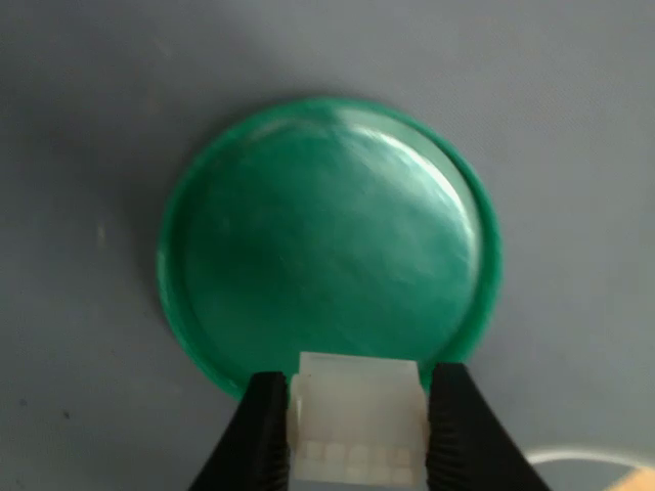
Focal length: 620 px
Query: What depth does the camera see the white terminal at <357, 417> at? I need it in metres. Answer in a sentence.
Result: In this image, the depth of the white terminal at <357, 417> is roughly 0.115 metres.
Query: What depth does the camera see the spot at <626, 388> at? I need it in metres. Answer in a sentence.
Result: In this image, the depth of the spot at <626, 388> is roughly 0.181 metres.
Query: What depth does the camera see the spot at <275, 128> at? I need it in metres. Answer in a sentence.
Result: In this image, the depth of the spot at <275, 128> is roughly 0.147 metres.
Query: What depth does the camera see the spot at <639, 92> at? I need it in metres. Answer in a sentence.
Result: In this image, the depth of the spot at <639, 92> is roughly 0.152 metres.
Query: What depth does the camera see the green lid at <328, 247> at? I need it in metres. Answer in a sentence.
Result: In this image, the depth of the green lid at <328, 247> is roughly 0.159 metres.
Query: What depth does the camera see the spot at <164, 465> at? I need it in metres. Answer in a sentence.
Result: In this image, the depth of the spot at <164, 465> is roughly 0.186 metres.
